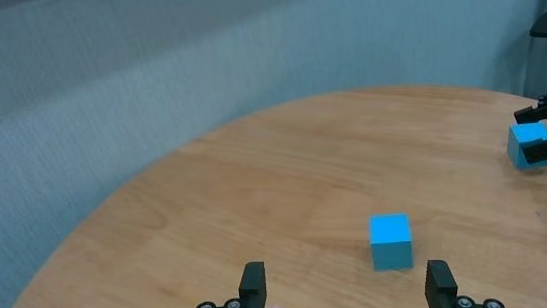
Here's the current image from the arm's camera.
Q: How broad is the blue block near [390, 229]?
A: I'd say 3.0 centimeters.
